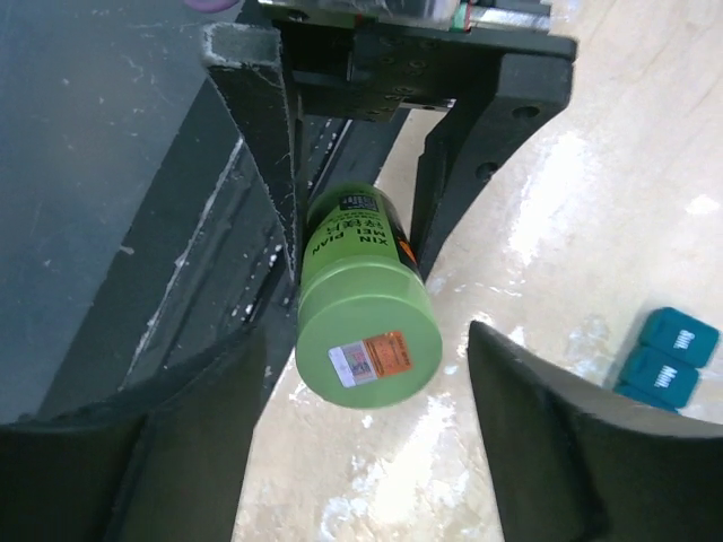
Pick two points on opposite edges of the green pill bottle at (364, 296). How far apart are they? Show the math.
True size ≈ 4.3 cm
Endpoints: (301, 296), (427, 296)
Size in pixels = 427 − 301 = 126 px
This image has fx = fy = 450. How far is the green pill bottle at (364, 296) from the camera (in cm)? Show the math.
Depth = focal length × true size ÷ size in pixels = 450 × 4.3 ÷ 126 = 15.4 cm
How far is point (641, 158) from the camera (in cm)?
31.2
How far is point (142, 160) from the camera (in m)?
0.333
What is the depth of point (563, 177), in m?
0.315
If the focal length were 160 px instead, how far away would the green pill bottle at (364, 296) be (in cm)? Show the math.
Depth = focal length × true size ÷ size in pixels = 160 × 4.3 ÷ 126 = 5.5 cm
